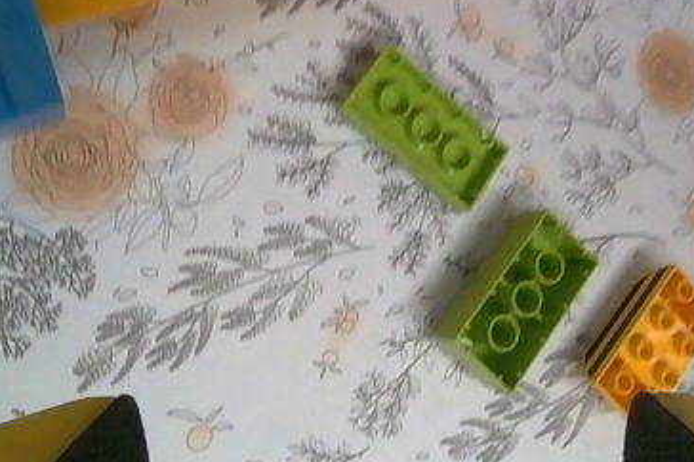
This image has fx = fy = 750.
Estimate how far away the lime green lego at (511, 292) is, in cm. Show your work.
Actual span ≈ 3.6 cm
Endpoints: (480, 269), (557, 326)
Span in pixels = √((557 − 480)² + (326 − 269)²) = 96 px
Distance from the camera = focal length × actual span ÷ span in pixels = 750 × 3.6 ÷ 96 = 28.1 cm
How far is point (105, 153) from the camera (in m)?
0.250
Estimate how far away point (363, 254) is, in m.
0.279
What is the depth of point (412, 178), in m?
0.290
